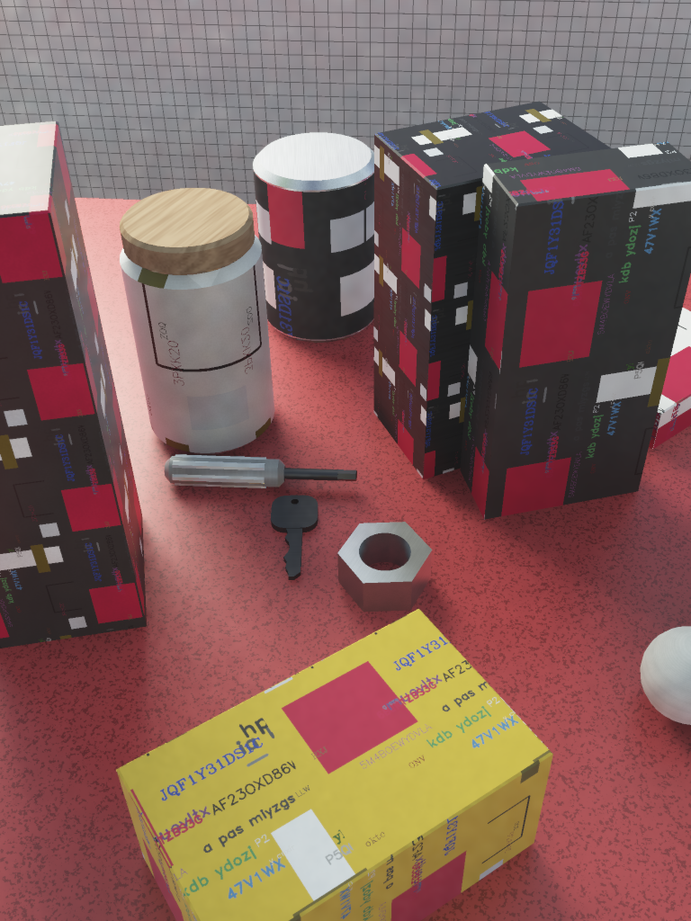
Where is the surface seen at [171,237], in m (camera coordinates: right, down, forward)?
(-0.083, -0.106, 0.472)

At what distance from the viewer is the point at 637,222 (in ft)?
1.351

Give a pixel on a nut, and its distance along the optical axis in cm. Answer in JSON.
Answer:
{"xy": [390, 549], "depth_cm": 48.2}

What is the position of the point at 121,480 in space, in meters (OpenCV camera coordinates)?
(-0.097, 0.009, 0.431)

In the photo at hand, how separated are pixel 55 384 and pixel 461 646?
21.2 centimetres

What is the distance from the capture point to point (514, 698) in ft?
1.402

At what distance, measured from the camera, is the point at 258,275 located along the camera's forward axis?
50.0 cm

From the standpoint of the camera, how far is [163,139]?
3.173 ft

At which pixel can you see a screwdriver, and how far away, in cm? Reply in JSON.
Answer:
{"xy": [243, 471], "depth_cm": 52.1}

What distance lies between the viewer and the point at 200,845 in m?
0.314

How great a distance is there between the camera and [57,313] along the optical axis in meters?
0.346

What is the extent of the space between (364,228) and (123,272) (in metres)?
0.163

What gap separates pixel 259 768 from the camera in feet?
1.096

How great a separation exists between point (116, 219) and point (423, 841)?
1.888 feet

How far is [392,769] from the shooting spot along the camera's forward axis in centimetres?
33.3

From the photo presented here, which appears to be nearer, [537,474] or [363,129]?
[537,474]

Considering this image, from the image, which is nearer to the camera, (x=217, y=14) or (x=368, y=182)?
(x=368, y=182)

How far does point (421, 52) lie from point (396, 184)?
1.606ft

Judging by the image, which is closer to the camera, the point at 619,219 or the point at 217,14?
the point at 619,219
